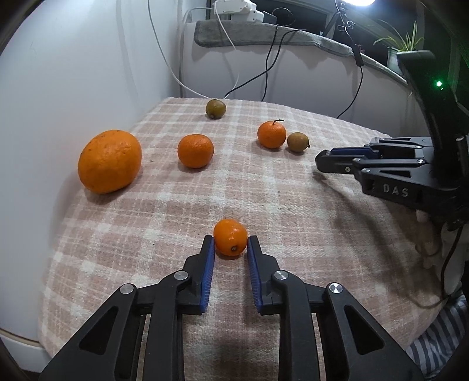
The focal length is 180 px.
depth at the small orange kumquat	4.4 inches
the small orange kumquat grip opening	0.9 inches
